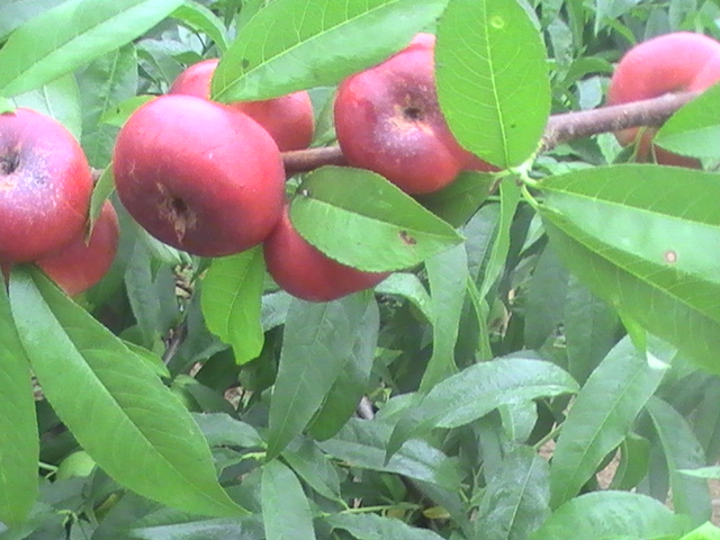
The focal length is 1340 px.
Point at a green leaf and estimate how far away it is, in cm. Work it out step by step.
Position in the image: (114, 403)
Edge pixels: (10, 281), (217, 515)
Size in pixels = √((217 - 10)² + (515 - 281)²) = 312 px
Actual size ≈ 11.9 cm
Distance = focal length × actual size / size in pixels = 1340 × 11.9 / 312 = 51.1 cm
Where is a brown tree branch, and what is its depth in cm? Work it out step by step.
Position in the image: (552, 129)
Edge pixels: (286, 163), (698, 92)
Size in pixels = √((698 - 286)² + (163 - 92)²) = 418 px
Actual size ≈ 15.9 cm
Distance = focal length × actual size / size in pixels = 1340 × 15.9 / 418 = 51.0 cm
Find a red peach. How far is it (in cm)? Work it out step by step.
Position in the image: (198, 176)
Edge pixels: (122, 128), (277, 221)
Size in pixels = √((277 - 122)² + (221 - 128)²) = 181 px
Actual size ≈ 6.2 cm
Distance = focal length × actual size / size in pixels = 1340 × 6.2 / 181 = 45.9 cm
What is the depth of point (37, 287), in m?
0.497
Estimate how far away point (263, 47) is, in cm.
49.1
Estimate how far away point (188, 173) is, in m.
0.453
